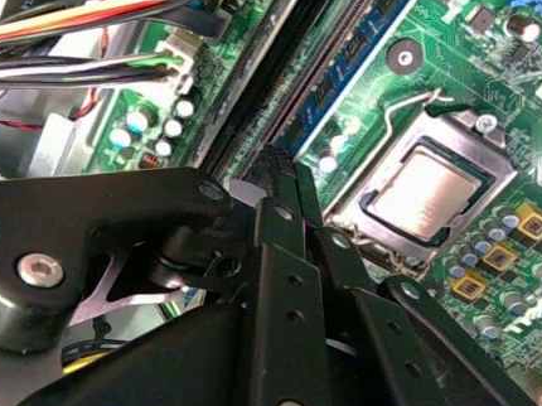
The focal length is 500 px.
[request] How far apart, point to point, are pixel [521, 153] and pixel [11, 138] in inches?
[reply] roughly 8.0 inches
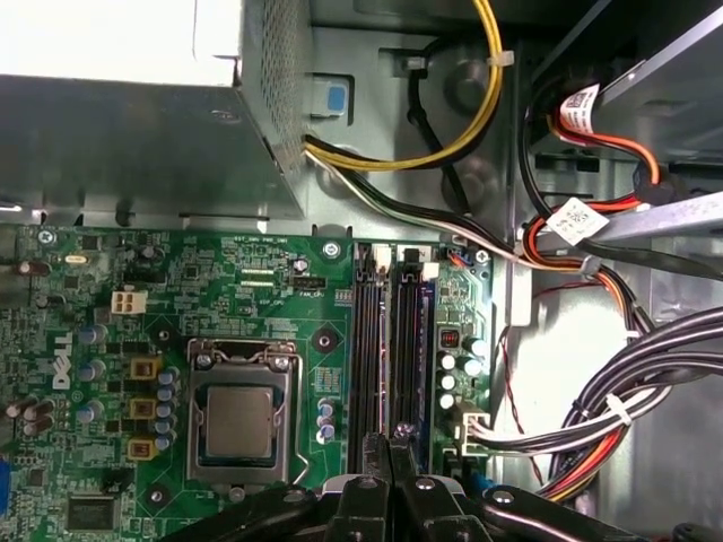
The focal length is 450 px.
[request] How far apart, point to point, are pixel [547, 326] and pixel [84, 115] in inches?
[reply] roughly 8.7 inches
